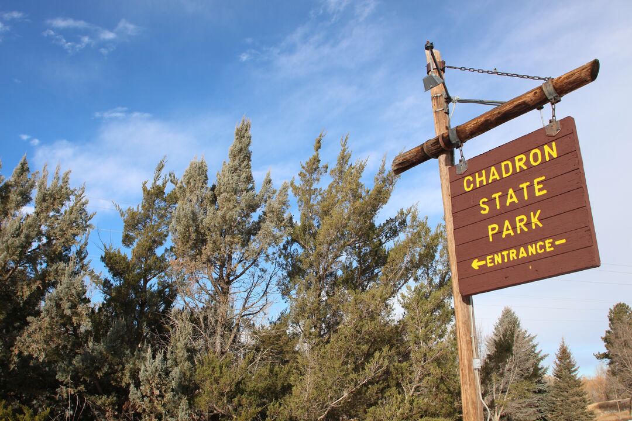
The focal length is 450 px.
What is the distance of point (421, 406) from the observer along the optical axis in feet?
35.2

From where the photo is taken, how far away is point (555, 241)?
3494mm

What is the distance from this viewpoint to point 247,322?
1390 cm

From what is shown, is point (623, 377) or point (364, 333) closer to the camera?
point (364, 333)

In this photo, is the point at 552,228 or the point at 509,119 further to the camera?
the point at 509,119

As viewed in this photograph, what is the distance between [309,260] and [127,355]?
5.79 m

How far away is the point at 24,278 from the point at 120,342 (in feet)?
10.4

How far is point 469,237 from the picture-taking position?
4176 millimetres

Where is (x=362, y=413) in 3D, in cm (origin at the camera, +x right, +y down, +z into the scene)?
(119, 519, 1145)

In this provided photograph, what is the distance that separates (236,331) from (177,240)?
3472 millimetres

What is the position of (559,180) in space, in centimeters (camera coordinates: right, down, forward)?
(194, -24, 357)

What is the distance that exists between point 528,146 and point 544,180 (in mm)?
358

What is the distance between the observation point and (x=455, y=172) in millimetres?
4438

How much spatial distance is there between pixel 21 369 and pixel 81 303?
7.41 feet

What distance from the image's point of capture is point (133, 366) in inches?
468

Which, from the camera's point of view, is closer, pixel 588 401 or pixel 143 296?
pixel 143 296

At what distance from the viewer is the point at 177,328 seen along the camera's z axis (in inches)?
514

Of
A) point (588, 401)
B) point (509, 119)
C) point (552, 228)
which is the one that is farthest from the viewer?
point (588, 401)

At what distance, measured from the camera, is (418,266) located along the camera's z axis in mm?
14414

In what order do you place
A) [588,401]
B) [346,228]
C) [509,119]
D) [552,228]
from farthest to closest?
[588,401], [346,228], [509,119], [552,228]

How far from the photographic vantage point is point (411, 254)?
14273 mm

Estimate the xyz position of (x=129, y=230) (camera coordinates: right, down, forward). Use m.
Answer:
(-6.40, 0.67, 15.35)

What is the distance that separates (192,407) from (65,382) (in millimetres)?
3538
